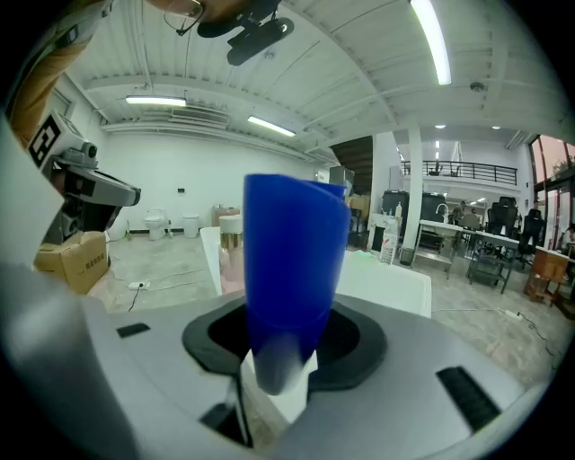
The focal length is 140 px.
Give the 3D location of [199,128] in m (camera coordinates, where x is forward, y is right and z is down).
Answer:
(2.422, -2.001, -2.248)

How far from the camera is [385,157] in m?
2.838

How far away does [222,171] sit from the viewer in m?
3.372

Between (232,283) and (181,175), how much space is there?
3.908 meters

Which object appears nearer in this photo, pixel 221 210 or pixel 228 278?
pixel 228 278

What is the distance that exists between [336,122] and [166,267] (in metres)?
4.187

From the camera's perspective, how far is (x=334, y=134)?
10.232 feet

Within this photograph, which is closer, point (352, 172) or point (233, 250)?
point (233, 250)

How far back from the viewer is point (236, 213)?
3082mm

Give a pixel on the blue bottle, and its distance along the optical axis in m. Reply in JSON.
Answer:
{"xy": [289, 260], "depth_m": 0.050}

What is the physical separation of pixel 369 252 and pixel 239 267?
8.294ft

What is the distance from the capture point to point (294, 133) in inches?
110.30

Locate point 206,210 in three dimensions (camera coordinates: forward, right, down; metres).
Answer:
(3.326, -2.155, -0.390)

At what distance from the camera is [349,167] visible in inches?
152.43

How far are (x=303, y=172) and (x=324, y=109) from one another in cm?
268.9

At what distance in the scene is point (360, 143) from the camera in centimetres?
309.2

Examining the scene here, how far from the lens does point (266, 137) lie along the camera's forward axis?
374.7 centimetres
